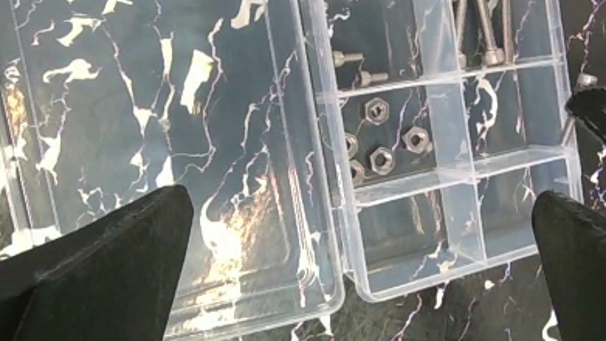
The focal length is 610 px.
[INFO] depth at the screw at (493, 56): 33.8 centimeters.
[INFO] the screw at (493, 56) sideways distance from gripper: Right by 7.0 centimeters.
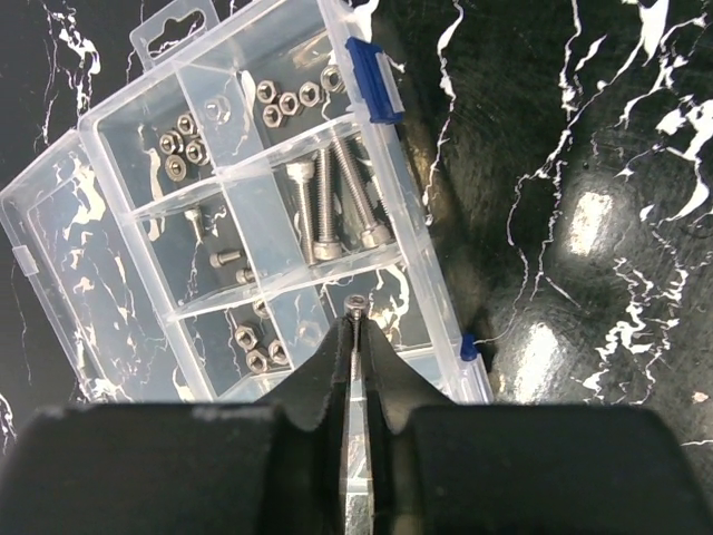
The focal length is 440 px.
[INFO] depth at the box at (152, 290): 20.9 centimeters.
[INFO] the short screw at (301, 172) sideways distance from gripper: Left by 2.4 centimeters.
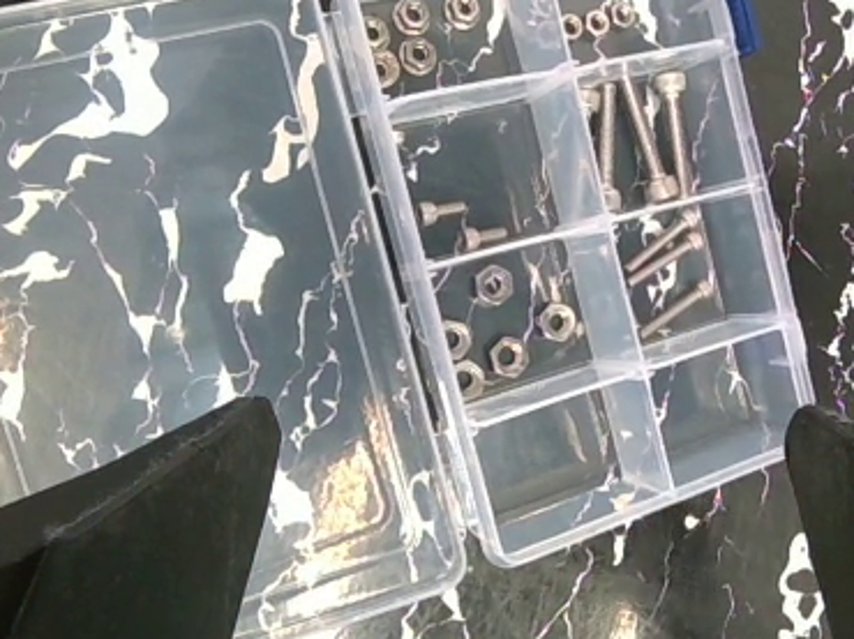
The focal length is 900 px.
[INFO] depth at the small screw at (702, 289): 35.6 centimeters.
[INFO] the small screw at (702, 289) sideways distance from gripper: Right by 6.4 centimeters.
